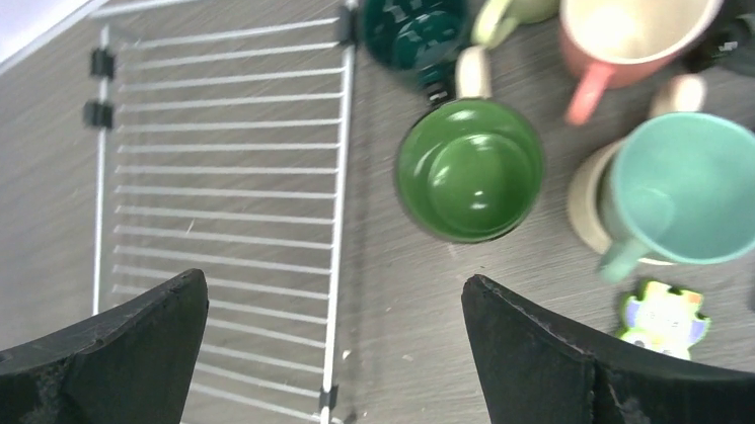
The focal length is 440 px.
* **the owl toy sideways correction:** 252 millimetres right.
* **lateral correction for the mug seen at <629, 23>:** Right.
